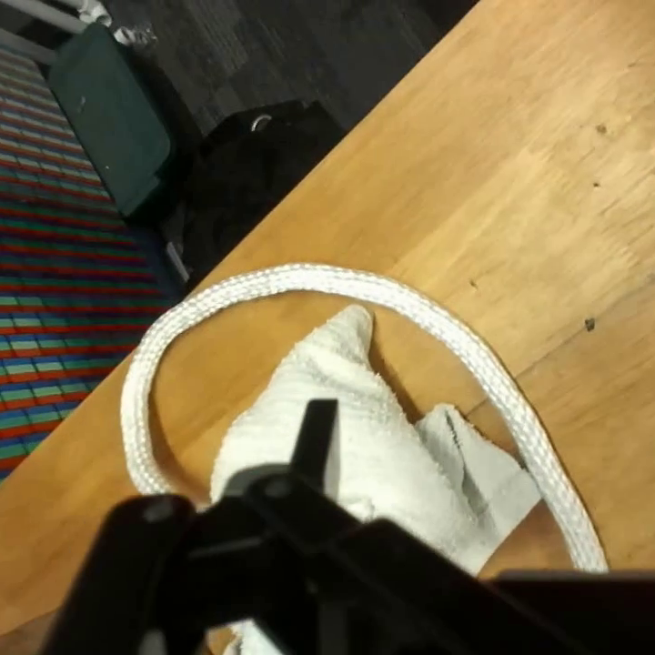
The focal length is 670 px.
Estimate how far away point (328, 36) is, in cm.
134.1
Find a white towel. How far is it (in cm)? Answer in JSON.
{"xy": [429, 478], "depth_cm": 25.5}
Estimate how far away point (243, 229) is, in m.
1.329
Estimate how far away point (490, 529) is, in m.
0.273
